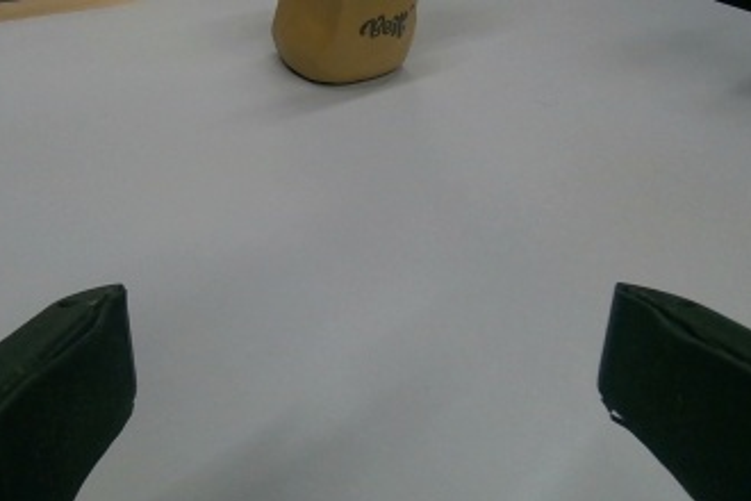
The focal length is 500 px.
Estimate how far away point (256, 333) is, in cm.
16.3
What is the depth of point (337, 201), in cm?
21.5
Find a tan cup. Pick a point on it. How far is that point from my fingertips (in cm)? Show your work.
Where the fingertips would meet: at (356, 306), depth ~ 11.4 cm
Tan cup: at (342, 39), depth ~ 26.7 cm
Ahead = object depth - fingertip depth = 26.7 - 11.4 = 15.3 cm
Right of the fingertips ~ 0.5 cm
Down from the fingertips ~ -13.4 cm
Distance = sqrt(ahead**2 + right**2 + down**2) = sqrt(15.3**2 + 0.5**2 + (-13.4)**2) = 20.3 cm
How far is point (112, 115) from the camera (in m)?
0.247
